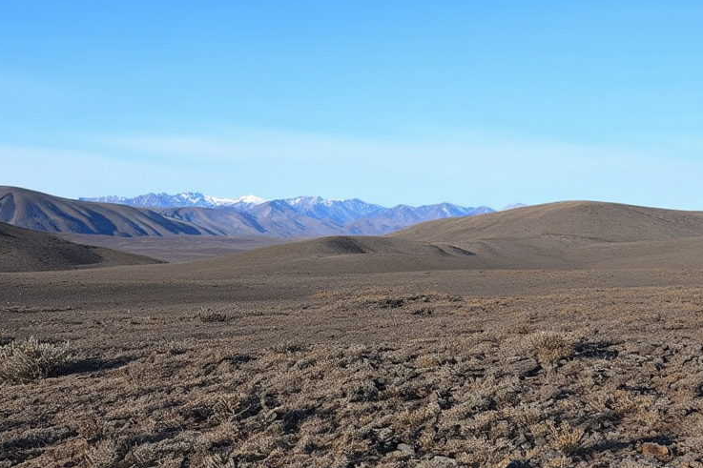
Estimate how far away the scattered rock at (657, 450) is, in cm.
642.2
